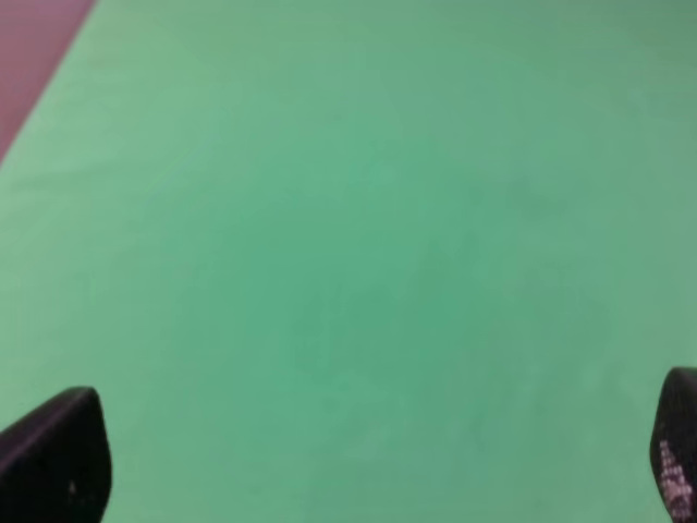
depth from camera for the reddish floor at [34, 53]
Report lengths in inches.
Approximately 19.6 inches
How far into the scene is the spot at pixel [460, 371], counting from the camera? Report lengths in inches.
Approximately 15.0 inches
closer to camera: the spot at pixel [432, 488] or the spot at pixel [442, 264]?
The spot at pixel [432, 488]
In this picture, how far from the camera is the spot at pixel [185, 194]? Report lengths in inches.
Approximately 17.2 inches
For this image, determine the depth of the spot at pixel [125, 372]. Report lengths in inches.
Approximately 14.6 inches
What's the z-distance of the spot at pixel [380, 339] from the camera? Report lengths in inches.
Approximately 15.3 inches
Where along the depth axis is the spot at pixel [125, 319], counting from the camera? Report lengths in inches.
Approximately 15.3 inches
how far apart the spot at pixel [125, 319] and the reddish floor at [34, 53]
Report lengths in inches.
Approximately 9.5 inches
